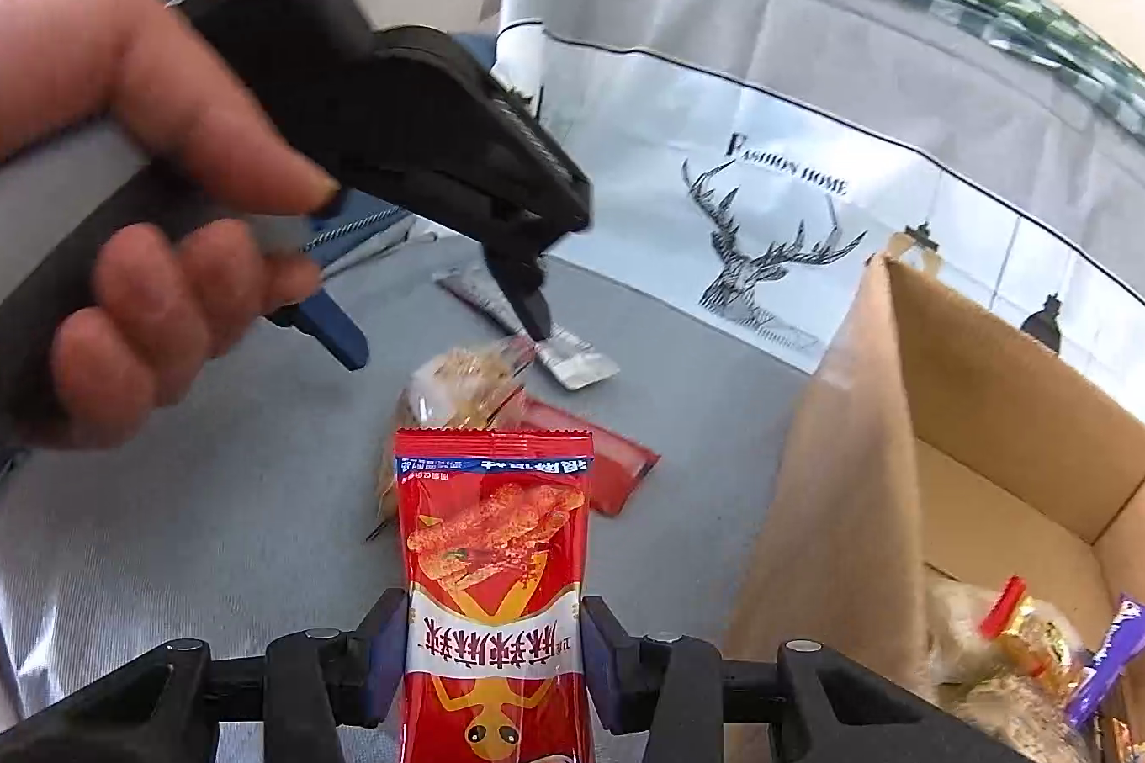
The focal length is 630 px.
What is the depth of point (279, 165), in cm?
11.3
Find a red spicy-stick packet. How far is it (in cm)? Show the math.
Position in the image: (496, 611)
Edge pixels: (409, 605), (580, 603)
Apparent size = √((580 − 409)² + (605 − 603)²) = 171 px
True size ≈ 3.4 cm
Distance = focal length × true size / apparent size = 630 × 3.4 / 171 = 12.5 cm
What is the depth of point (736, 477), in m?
0.337
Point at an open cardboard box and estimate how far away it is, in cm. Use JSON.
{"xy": [879, 435], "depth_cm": 17.0}
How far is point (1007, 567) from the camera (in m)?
0.275
